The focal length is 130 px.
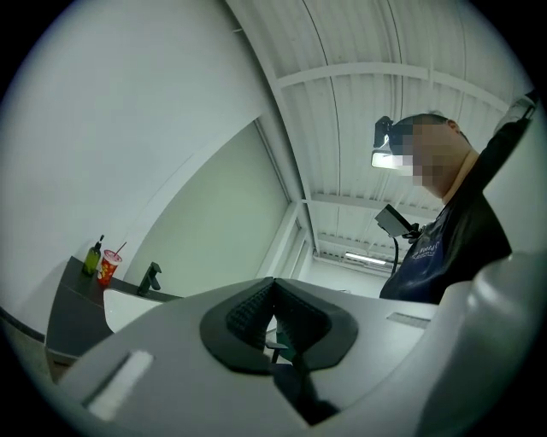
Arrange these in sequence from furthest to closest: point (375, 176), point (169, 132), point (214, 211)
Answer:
point (375, 176) → point (214, 211) → point (169, 132)

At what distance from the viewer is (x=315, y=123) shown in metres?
1.33

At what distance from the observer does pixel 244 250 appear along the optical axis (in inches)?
57.82

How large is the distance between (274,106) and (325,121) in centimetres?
62.1

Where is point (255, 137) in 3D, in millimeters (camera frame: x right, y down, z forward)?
(-201, -898, 1335)

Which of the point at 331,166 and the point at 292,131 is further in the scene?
the point at 331,166

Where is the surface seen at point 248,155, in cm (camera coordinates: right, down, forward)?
(-26.2, -65.1, 129.8)

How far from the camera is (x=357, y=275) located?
12.935ft

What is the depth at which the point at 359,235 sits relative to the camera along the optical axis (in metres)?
2.88

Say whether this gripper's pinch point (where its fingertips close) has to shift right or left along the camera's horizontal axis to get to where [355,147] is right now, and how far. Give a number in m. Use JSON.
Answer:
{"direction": "right", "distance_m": 1.028}

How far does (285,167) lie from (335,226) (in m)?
2.10

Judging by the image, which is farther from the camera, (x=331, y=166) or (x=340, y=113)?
(x=331, y=166)

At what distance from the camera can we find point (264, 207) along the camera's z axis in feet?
5.63

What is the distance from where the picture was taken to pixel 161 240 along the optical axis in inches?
27.48

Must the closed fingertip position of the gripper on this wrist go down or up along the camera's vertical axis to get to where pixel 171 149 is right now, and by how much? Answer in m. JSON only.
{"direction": "up", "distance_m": 0.439}

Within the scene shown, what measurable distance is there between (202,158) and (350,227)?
311.3 centimetres

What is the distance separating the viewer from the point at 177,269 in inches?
31.53

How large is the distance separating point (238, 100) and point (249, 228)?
1.32m

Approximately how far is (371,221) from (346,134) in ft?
6.13

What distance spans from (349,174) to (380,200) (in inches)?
29.11

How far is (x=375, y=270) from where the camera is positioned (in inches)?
140.68

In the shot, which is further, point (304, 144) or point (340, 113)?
point (304, 144)

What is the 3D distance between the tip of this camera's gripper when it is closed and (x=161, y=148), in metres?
0.87

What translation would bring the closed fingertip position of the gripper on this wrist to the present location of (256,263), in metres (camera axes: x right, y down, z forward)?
(-0.232, 0.611, 1.638)

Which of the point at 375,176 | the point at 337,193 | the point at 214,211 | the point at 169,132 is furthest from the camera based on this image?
the point at 337,193

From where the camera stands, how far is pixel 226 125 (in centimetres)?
86.0

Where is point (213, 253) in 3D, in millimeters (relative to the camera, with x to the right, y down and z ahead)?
(-543, 345, 1094)
